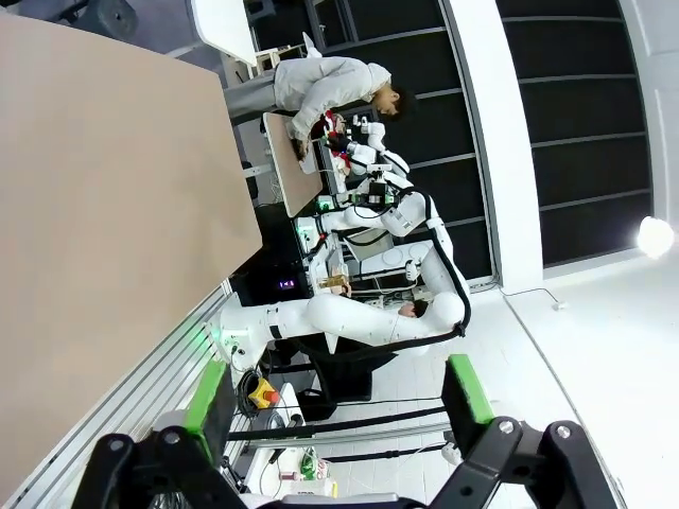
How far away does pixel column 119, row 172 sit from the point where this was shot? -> Maybe 598 millimeters.
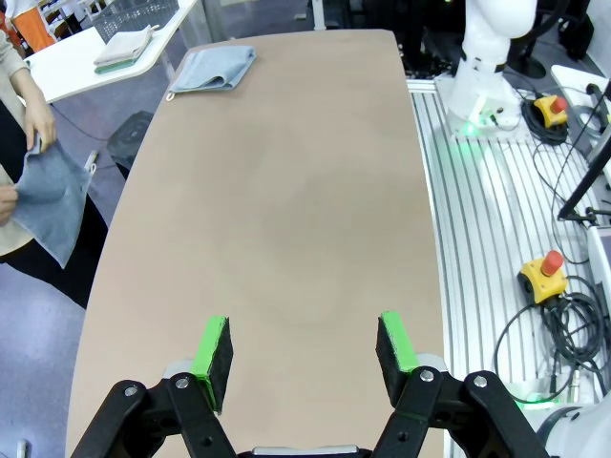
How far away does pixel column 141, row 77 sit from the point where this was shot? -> Maybe 2397 millimeters.
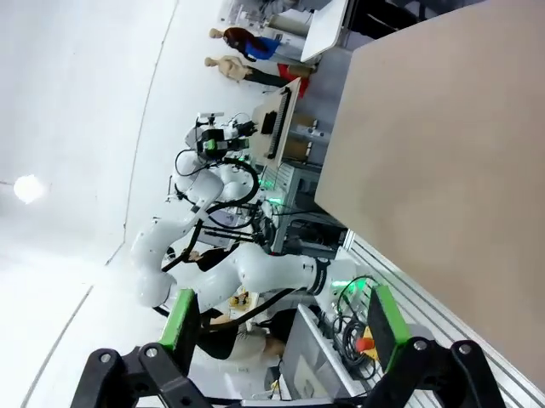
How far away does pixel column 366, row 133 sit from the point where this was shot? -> Maybe 848 millimeters.
